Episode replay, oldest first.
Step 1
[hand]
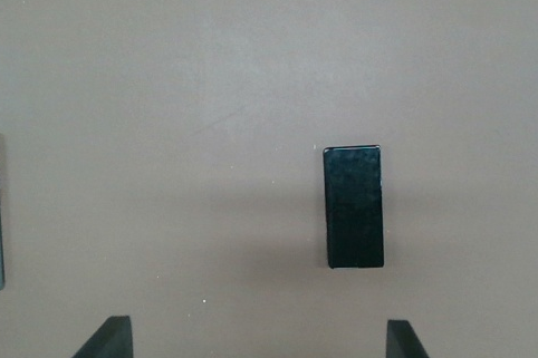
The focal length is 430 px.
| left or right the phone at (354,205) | right |
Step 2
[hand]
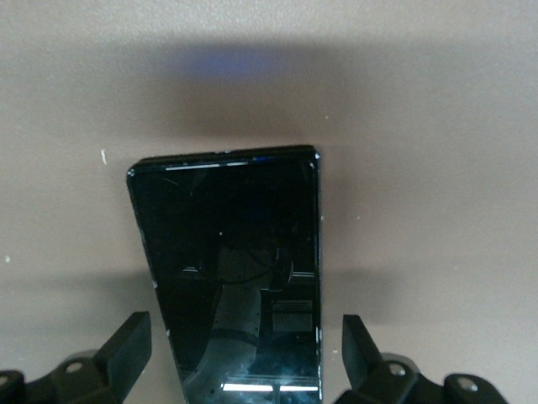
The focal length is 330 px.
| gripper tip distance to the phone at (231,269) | 45mm |
